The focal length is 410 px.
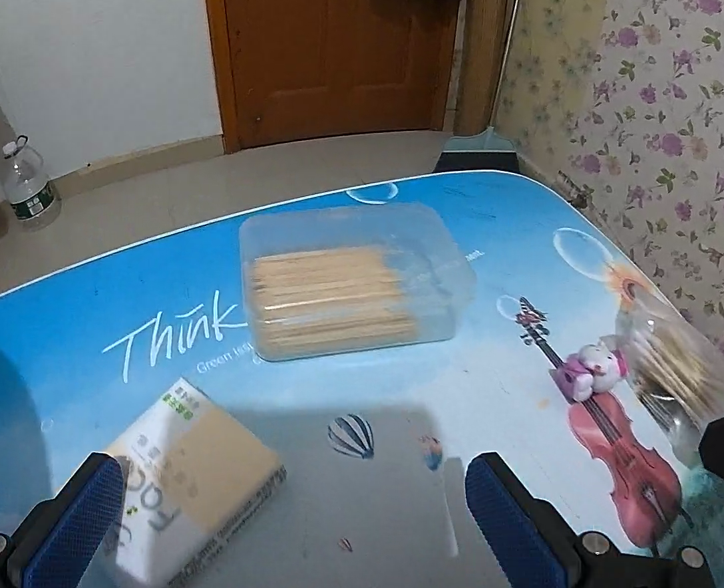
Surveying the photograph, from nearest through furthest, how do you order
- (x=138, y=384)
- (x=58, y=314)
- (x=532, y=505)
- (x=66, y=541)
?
(x=66, y=541)
(x=532, y=505)
(x=138, y=384)
(x=58, y=314)

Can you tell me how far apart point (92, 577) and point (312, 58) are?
146.6 cm

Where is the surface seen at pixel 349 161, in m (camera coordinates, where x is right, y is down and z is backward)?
(-0.034, -0.461, -1.376)

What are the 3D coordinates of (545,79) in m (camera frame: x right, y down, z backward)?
(0.633, -0.716, -1.134)

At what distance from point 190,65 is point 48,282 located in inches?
48.68

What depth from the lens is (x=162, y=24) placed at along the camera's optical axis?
0.95 meters

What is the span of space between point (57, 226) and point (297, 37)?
100.8cm

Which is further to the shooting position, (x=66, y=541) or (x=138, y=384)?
(x=138, y=384)

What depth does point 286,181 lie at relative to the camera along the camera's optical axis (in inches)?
49.40

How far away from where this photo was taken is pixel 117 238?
3.363ft

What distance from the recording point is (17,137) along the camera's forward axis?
93.3 cm

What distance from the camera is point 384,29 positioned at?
4.077ft

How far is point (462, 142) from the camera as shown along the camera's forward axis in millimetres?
1314

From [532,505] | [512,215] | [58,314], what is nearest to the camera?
[532,505]

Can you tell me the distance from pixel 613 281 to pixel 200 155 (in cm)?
140.3

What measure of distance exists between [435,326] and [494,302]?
41 mm

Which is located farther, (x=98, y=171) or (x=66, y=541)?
(x=98, y=171)

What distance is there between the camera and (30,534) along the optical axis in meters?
0.05

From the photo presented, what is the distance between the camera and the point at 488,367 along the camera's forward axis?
166 millimetres

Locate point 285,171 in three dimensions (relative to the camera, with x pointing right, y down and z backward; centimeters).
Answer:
(-24.2, -40.7, -129.8)

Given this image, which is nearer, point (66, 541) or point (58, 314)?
point (66, 541)

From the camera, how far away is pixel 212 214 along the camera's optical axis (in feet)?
3.66

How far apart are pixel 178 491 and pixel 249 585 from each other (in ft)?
0.12
